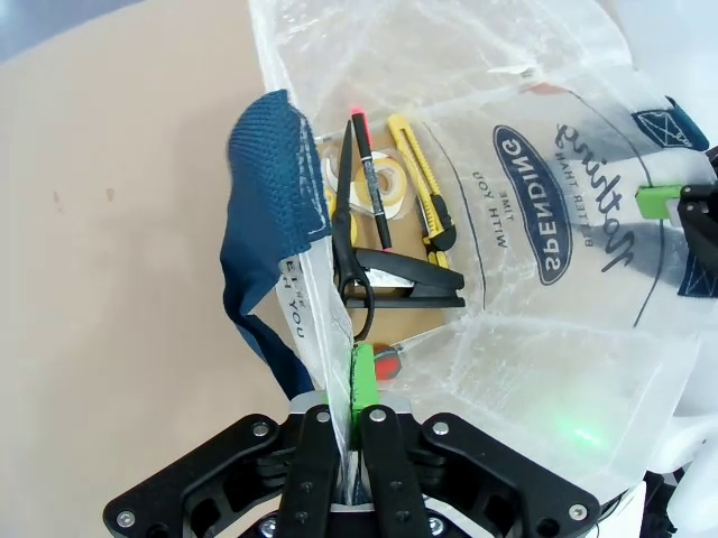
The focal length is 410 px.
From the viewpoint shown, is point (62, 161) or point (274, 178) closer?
point (274, 178)

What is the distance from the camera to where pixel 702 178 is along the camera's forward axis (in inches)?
6.48

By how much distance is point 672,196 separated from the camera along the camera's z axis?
18.4 centimetres

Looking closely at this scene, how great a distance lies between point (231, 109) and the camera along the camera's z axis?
34.3 cm

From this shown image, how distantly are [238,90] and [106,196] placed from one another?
0.157m

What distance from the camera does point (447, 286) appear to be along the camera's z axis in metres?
0.384

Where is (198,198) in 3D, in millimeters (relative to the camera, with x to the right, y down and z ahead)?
(-144, -68, 342)

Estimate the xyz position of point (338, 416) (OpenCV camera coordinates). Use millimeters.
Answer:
(-6, 40, 110)

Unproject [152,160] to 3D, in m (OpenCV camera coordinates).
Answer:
(-0.186, -0.103, 0.324)

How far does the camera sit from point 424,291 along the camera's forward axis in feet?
1.252

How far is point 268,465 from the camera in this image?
0.323ft

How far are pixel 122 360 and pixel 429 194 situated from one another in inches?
13.32

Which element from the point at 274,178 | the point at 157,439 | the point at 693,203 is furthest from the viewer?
the point at 157,439

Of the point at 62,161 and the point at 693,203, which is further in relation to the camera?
the point at 62,161

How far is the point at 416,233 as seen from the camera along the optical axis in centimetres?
41.3

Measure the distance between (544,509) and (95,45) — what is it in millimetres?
459

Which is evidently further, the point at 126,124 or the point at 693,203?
the point at 126,124

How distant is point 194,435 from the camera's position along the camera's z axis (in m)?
0.357

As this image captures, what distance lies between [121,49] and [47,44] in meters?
0.091

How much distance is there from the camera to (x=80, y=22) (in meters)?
0.279

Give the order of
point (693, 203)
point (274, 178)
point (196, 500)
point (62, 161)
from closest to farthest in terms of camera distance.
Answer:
point (196, 500) → point (274, 178) → point (693, 203) → point (62, 161)

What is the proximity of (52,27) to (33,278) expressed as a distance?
0.840 feet

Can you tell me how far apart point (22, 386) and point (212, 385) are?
0.206 metres
